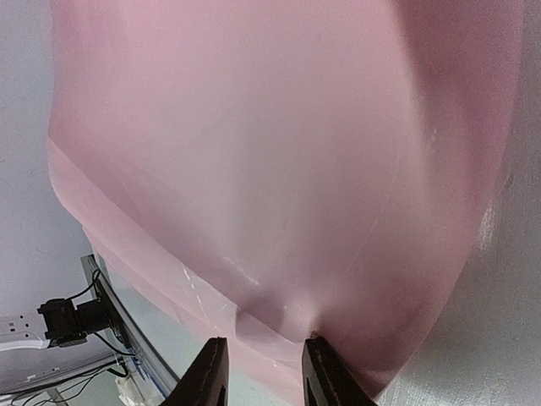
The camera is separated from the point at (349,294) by 83 mm.
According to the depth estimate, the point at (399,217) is 67 mm from the camera.
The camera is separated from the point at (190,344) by 211 mm.
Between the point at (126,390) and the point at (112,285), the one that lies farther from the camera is the point at (126,390).
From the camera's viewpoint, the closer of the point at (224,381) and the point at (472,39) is the point at (472,39).
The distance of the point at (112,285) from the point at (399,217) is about 548 mm.
